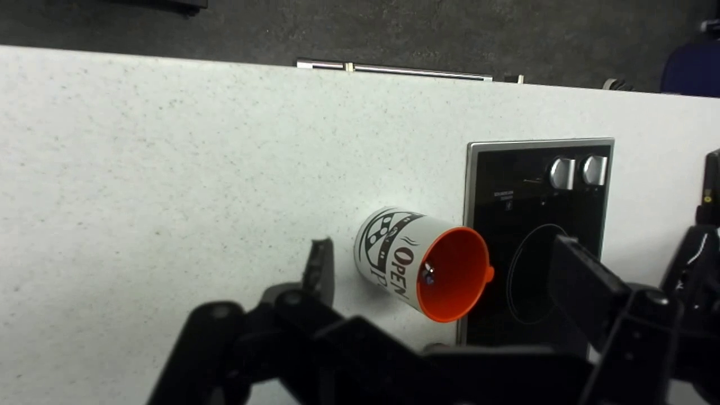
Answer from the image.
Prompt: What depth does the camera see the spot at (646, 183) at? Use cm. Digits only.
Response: 70.0

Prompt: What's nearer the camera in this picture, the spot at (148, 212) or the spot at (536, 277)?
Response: spot at (148, 212)

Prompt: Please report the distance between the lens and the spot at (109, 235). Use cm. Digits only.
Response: 28.6

